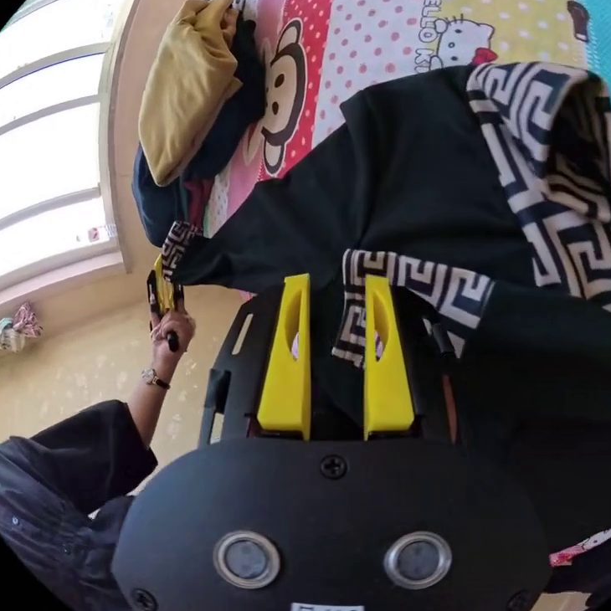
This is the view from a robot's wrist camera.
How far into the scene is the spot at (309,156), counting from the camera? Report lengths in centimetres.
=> 20.9
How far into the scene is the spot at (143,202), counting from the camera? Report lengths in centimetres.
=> 43.4
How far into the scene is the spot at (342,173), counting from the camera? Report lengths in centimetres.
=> 18.3
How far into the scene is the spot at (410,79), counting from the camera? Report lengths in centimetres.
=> 10.2
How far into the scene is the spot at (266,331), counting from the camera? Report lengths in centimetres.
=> 8.9
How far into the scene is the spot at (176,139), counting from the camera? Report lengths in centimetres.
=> 26.9
